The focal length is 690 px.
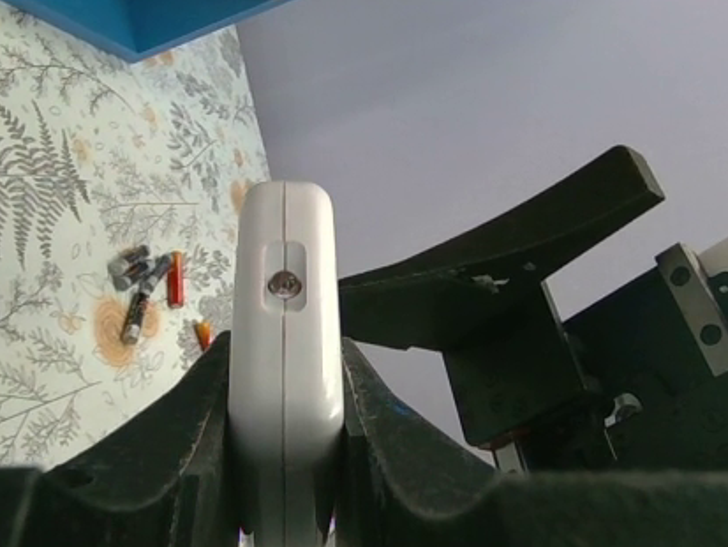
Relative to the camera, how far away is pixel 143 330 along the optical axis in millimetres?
454

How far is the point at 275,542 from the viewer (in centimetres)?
10.9

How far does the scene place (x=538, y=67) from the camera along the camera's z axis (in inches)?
30.47

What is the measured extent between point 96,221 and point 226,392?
14.33 inches

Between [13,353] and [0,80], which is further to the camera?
[0,80]

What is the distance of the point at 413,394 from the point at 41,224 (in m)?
0.520

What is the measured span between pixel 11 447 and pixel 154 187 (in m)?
0.249

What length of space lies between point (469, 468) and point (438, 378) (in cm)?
73.3

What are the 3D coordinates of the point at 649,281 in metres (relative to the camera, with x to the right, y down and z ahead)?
(0.088, 0.002, 0.224)

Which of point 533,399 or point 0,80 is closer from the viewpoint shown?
point 533,399

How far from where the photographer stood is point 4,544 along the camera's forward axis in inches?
1.19

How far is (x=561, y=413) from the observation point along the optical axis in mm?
231

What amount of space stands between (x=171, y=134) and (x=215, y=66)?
0.170 m

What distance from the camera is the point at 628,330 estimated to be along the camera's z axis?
0.744ft

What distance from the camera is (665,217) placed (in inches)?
29.45

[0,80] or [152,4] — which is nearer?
[0,80]

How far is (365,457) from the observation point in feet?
0.272

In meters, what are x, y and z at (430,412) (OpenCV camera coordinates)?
(0.075, 0.158, 0.804)

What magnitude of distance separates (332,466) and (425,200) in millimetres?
731

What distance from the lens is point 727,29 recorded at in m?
0.732

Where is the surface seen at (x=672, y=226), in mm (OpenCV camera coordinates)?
(317, -48, 747)

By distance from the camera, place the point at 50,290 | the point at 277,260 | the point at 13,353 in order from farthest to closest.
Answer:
the point at 50,290
the point at 13,353
the point at 277,260

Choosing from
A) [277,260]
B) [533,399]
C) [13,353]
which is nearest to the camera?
[277,260]
